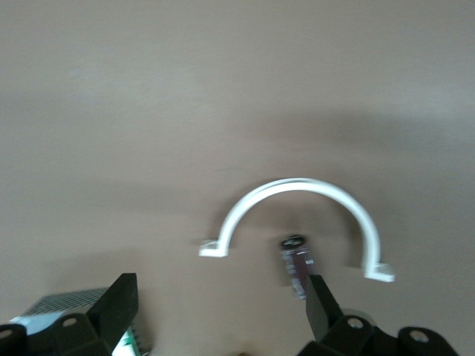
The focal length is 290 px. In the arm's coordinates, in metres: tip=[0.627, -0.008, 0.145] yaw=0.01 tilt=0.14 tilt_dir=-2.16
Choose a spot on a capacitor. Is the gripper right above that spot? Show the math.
Capacitor: pixel (297, 263)
Where the gripper would land: (239, 216)
Offset right in the image ≈ 0.058 m
Offset up in the image ≈ -0.051 m
Image right, in the arm's axes = (cos(yaw), sin(yaw)) = (cos(0.01), sin(0.01)) = (1.000, 0.010)
Image up, in the arm's axes = (-sin(yaw), cos(yaw)) = (-0.010, 1.000)
Move = offset right × image right + offset up × image up = 0.058 × (1.000, 0.010) + (-0.051) × (-0.010, 1.000) = (0.059, -0.050) m
New position = tip + move = (0.627, -0.008) + (0.059, -0.050) = (0.686, -0.058) m
Distance to move = √(0.059² + (-0.050)²) = 0.077 m
Lined up (within 0.02 m)? 0.077 ≥ 0.02, so no
